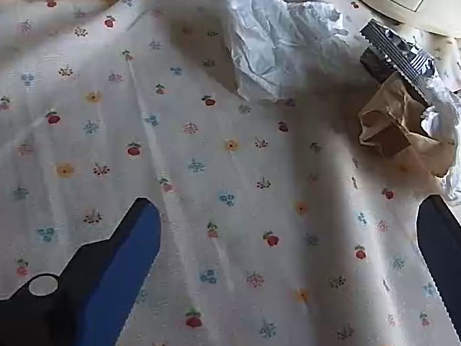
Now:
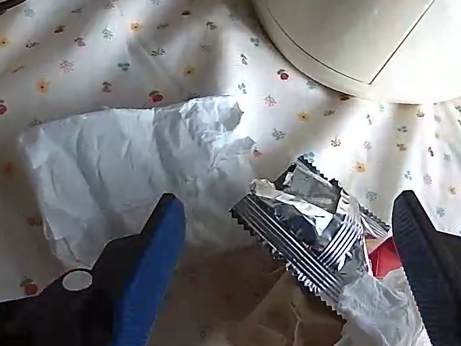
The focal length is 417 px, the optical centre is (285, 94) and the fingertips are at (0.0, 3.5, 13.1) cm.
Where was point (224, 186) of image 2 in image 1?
[335, 49]
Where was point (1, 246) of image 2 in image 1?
[185, 76]
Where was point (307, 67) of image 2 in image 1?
out of view
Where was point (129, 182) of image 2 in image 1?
[285, 32]
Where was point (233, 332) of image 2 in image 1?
[352, 135]
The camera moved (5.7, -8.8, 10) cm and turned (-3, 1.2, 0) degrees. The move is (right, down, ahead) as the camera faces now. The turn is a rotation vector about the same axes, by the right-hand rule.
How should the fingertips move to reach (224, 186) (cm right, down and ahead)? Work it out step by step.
In image 1: (335, 49)
Lens distortion: small
Without the rotation = (335, 49) rotated by (3, -1.2, 0) degrees = (326, 27)
Shift in y = 27 − 186 = -159 px
Pixels from centre = 27 − 94 = -67 px
Depth = (focal length × move down − pixels from centre × move ahead) / shift = (417 × (-8.8) − (-67) × 10) / (-159) = (-3669.6 − (-670)) / (-159) = -2999.6 / (-159) = 18.9 cm
Right of the camera ≈ -2.9 cm
Down from the camera ≈ 4.3 cm
From the fingertips = (right, down, depth) − fingertips = (-2.9, 4.3, 18.9) − (0.0, 3.5, 13.1) = (-2.9, 0.8, 5.8) cm
Would the fingertips close on that exact spot? no
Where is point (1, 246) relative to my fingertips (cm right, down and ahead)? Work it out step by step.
In image 1: (185, 76)
Lens distortion: too large to triangulate
Estimated depth ≈ 13.8 cm
Right of the camera ≈ -12.1 cm
Down from the camera ≈ 6.5 cm
From the fingertips = (right, down, depth) − fingertips = (-12.1, 6.5, 13.8) − (0.0, 3.5, 13.1) = (-12.1, 3.0, 0.7) cm
Would the fingertips close on that exact spot? no
